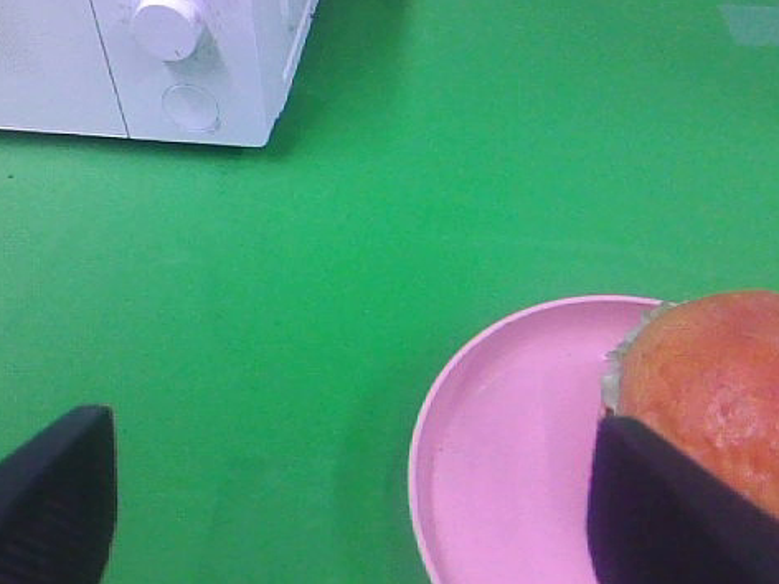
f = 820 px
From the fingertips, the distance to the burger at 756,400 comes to 20.8 cm.
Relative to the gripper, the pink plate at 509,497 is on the right.
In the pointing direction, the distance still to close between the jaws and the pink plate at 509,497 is 20.7 cm.
